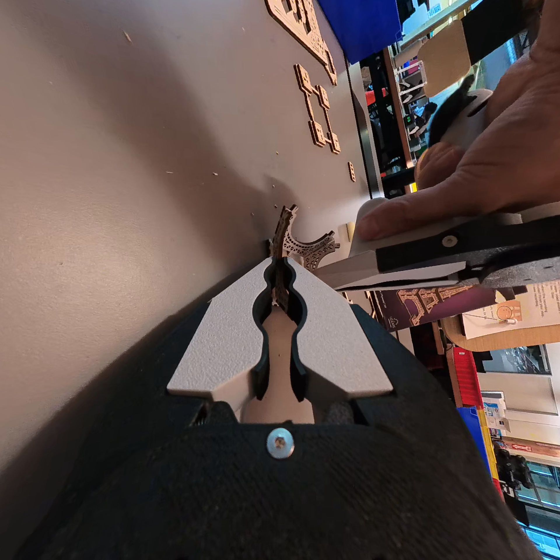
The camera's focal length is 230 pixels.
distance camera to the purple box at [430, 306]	34.0 cm
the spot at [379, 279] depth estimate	14.9 cm
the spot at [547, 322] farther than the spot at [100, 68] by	26.1 cm
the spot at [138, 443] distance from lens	5.3 cm
